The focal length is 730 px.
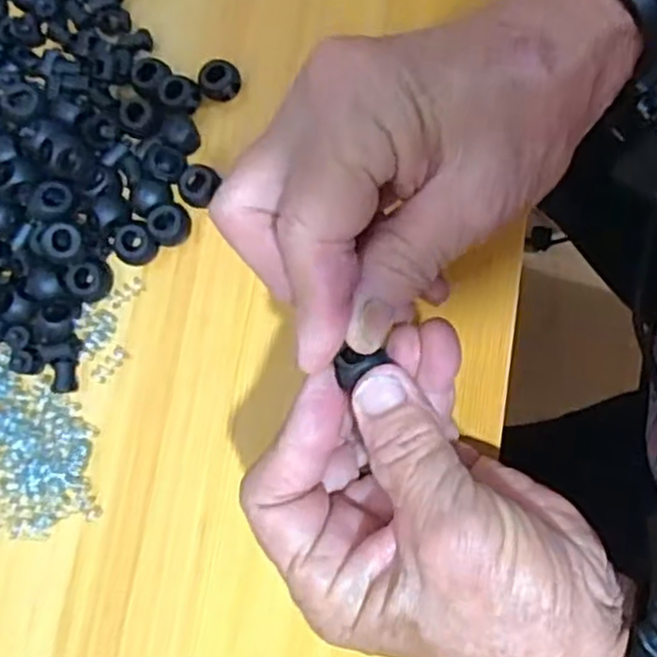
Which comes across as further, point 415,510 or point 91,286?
point 91,286

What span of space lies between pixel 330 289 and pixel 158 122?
0.150 m

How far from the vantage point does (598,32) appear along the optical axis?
202mm

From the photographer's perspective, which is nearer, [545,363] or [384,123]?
[384,123]

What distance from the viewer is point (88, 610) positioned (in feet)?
1.006

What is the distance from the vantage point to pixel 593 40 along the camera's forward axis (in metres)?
0.201

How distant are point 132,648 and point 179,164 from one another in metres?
0.192

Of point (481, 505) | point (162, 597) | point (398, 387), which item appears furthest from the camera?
point (162, 597)

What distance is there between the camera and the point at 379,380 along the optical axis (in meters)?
0.233

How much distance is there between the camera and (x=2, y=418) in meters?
0.313

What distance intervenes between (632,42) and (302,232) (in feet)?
0.386

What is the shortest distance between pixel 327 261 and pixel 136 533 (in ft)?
0.521

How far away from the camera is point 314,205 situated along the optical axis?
20.1 centimetres

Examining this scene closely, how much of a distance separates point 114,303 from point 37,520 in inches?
3.52

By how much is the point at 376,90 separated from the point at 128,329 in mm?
172

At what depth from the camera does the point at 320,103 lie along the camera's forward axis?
19.3cm

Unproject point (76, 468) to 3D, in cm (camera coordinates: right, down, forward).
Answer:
(-9.8, 5.4, 30.8)

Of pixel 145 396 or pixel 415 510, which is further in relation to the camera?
pixel 145 396

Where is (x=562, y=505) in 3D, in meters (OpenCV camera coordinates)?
(0.082, 0.061, 0.250)

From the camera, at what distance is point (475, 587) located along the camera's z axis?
8.06 inches

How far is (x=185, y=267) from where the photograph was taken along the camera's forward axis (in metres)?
0.320

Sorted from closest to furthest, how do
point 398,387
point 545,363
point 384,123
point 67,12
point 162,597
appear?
point 384,123
point 398,387
point 162,597
point 67,12
point 545,363

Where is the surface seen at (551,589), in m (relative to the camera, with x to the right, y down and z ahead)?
(0.065, 0.075, 0.209)
